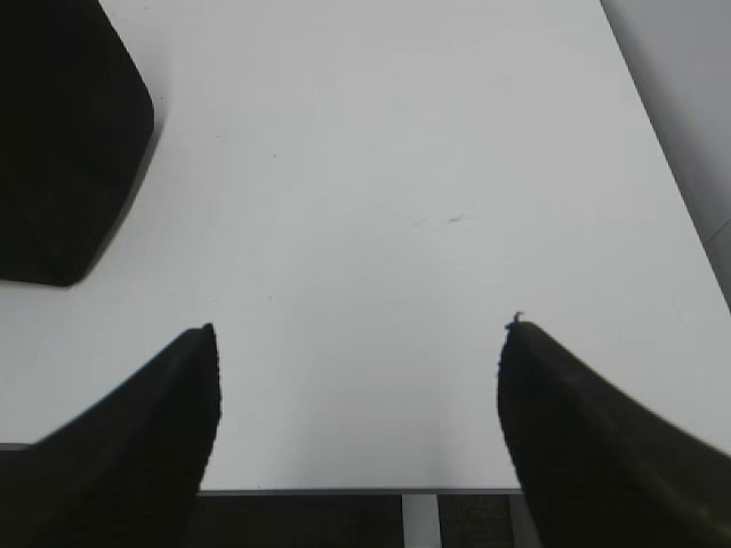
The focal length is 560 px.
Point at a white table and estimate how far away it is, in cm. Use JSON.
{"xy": [388, 171], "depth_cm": 40.7}
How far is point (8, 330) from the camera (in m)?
0.33
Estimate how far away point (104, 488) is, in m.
0.07
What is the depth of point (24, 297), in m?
0.34
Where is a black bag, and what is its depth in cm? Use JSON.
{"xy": [57, 137], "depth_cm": 30.4}
